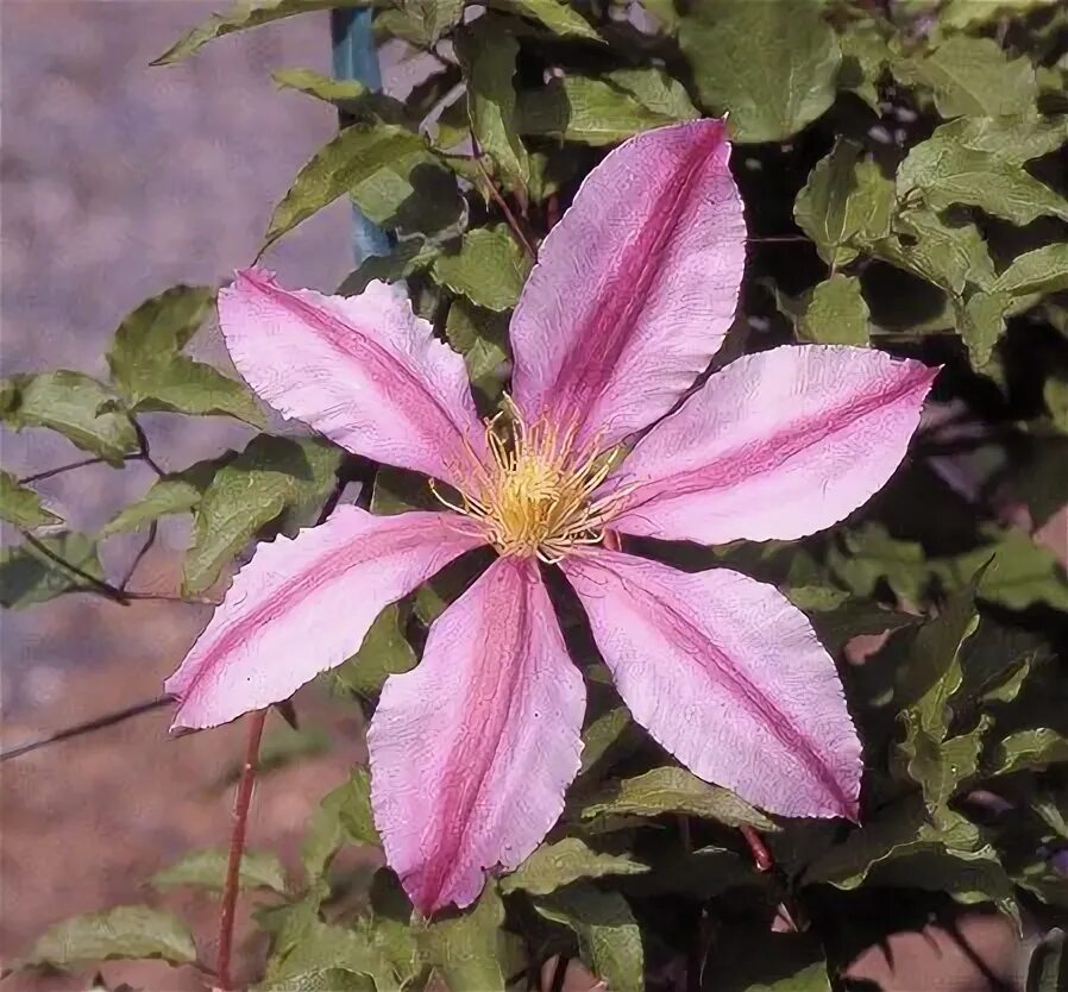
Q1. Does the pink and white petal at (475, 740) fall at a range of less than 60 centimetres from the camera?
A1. yes

